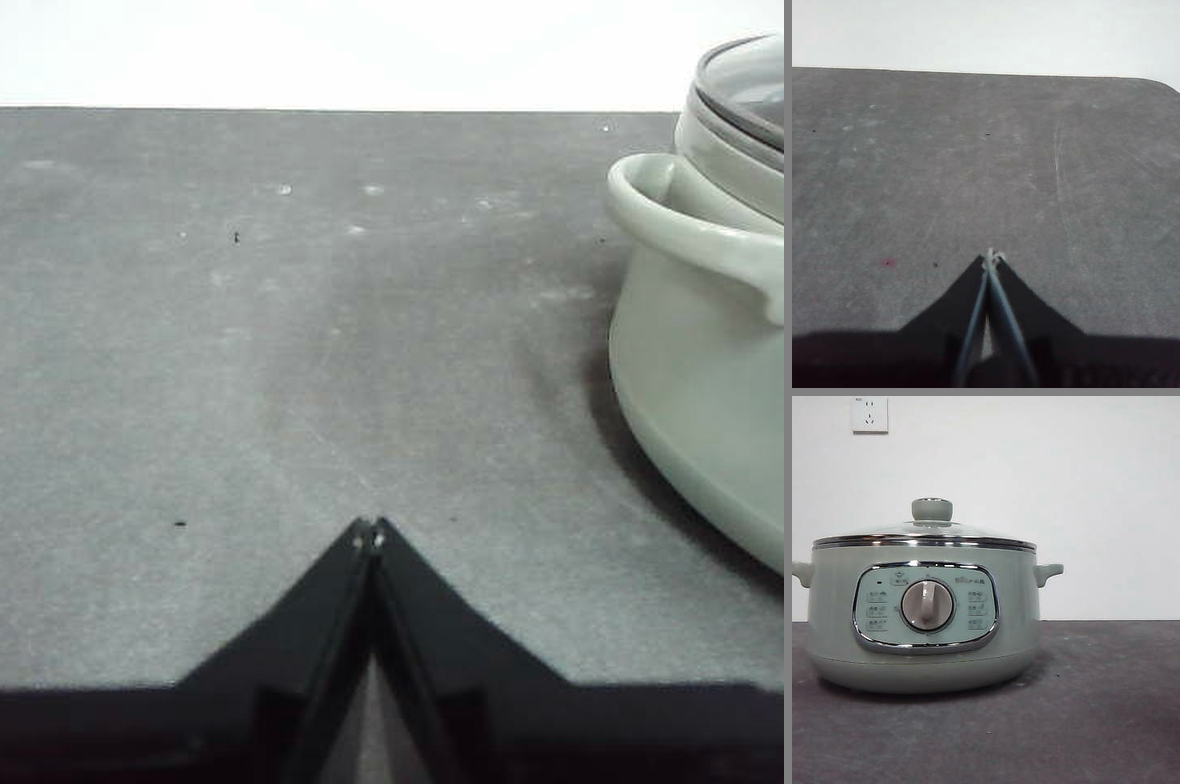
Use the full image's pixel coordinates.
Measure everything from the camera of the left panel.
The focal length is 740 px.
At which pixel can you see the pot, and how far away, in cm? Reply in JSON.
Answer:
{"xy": [750, 394], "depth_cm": 22.7}

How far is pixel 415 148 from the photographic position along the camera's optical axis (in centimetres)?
61.7

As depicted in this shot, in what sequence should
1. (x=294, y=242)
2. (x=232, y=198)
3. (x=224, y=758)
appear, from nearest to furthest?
(x=224, y=758), (x=294, y=242), (x=232, y=198)

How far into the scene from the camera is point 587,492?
0.293 m

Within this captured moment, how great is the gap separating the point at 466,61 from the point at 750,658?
0.602 metres

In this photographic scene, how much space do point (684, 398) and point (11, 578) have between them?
233 millimetres

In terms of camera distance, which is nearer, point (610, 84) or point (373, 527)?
point (373, 527)

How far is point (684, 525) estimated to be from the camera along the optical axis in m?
0.282

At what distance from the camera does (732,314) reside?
225 mm

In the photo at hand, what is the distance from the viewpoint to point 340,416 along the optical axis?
1.065 feet

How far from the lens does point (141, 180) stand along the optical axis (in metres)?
0.537

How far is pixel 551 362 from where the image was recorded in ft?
1.205

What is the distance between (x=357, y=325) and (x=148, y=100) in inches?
17.23

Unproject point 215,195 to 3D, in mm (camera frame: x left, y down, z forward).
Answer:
(125, -139, 520)

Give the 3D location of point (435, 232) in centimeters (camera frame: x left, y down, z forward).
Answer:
(-2.8, -10.4, 48.5)

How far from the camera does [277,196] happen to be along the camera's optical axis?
0.524 m

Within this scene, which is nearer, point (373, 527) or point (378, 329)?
point (373, 527)

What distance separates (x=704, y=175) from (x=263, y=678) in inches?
8.47
